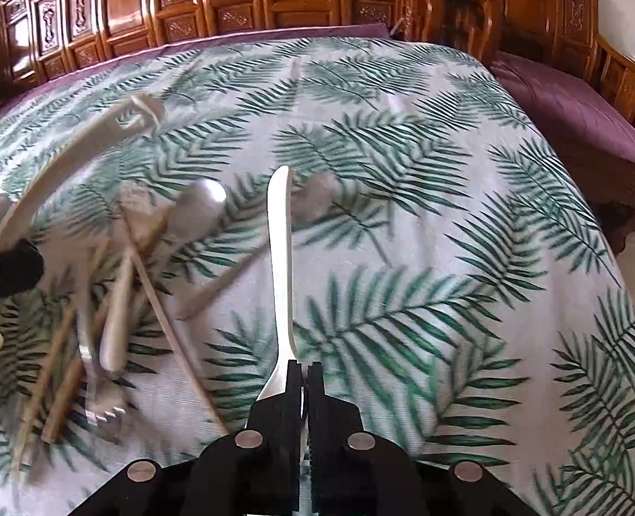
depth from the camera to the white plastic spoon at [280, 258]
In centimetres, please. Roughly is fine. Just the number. 16
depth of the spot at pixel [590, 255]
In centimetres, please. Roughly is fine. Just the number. 22
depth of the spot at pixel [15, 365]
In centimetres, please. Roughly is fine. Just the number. 17
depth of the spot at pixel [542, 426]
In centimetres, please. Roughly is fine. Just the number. 14
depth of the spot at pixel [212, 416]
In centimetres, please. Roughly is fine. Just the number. 16
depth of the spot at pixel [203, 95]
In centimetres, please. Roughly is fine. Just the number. 39
